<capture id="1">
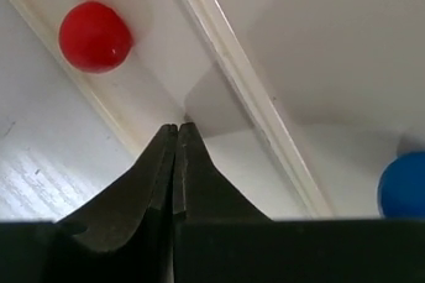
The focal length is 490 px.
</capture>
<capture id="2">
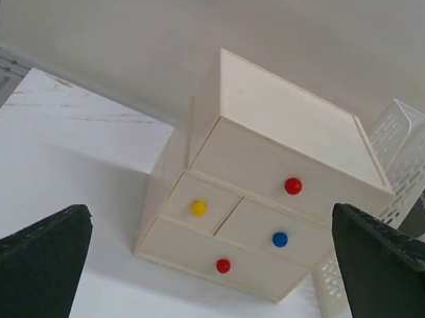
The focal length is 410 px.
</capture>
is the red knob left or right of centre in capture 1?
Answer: left
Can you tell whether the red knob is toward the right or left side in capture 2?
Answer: right
